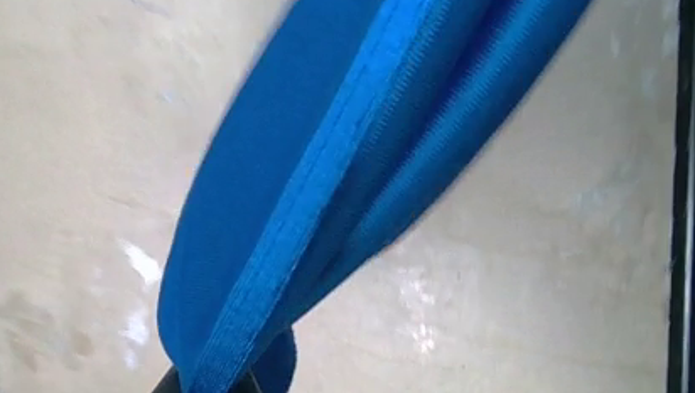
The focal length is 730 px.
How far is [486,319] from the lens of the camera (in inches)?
13.67

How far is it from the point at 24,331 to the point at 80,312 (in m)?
0.04

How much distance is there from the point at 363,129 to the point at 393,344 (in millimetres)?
264

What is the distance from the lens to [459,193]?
1.118 feet

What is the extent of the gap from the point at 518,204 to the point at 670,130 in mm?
67

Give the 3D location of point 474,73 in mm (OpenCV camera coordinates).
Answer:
(19, -18, 114)

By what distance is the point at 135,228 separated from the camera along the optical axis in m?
0.37

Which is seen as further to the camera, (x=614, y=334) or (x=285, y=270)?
(x=614, y=334)

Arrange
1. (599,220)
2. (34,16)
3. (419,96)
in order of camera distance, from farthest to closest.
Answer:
(34,16) > (599,220) > (419,96)

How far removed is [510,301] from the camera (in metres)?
0.34

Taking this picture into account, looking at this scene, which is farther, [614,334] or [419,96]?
[614,334]

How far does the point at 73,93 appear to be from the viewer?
360mm

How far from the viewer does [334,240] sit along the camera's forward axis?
0.11 meters

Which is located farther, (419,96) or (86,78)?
(86,78)

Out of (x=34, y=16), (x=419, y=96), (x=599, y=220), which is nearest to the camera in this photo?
(x=419, y=96)

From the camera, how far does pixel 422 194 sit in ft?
0.39

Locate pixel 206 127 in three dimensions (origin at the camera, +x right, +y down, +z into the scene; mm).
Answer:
(-70, -34, 353)

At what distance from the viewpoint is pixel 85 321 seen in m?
0.38

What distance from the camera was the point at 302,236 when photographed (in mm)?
108

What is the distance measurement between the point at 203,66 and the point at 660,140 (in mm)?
205

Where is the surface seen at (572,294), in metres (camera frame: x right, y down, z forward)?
(0.100, 0.045, 0.340)

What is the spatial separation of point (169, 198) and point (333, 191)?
26.8cm

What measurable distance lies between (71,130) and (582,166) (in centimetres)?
24.6
